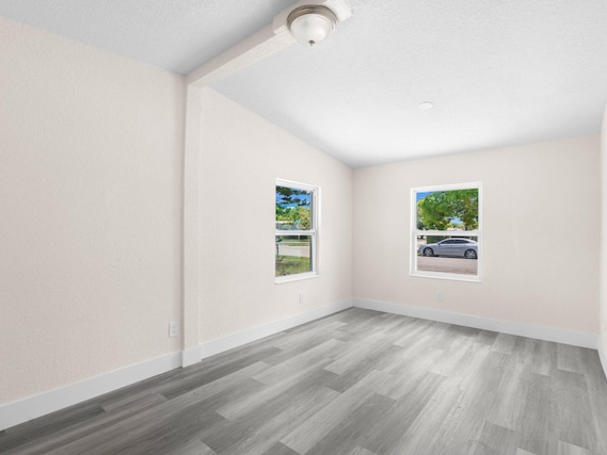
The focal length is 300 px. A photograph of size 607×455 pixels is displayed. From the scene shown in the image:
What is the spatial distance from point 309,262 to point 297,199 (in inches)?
37.1

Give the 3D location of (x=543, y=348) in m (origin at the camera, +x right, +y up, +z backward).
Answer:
(2.56, -1.30, -3.22)

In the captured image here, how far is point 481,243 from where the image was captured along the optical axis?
3.91 m

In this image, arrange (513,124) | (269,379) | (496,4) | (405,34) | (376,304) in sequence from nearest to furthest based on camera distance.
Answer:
1. (496,4)
2. (405,34)
3. (269,379)
4. (513,124)
5. (376,304)

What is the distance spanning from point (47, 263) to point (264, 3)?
7.32ft

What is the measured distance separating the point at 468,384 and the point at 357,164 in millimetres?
3359

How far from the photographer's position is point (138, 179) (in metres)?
2.48

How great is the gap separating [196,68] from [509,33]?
94.0 inches

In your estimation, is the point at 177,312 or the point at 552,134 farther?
the point at 552,134

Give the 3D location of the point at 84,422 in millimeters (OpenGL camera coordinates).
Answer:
(-1412, -1261, -1929)

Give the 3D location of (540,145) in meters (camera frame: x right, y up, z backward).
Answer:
(2.77, 0.96, -3.53)

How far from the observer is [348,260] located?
499cm

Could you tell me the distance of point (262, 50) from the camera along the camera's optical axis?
2.21 meters

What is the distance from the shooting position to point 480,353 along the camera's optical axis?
3.11 metres

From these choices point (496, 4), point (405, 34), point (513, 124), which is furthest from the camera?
point (513, 124)

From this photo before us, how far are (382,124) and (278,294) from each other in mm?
2367

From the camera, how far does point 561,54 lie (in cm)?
207

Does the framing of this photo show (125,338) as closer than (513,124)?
Yes

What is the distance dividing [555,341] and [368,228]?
104 inches

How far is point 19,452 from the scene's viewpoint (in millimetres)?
1659

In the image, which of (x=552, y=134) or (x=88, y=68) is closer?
(x=88, y=68)

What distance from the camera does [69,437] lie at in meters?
1.79

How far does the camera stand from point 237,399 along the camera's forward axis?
2.23 metres
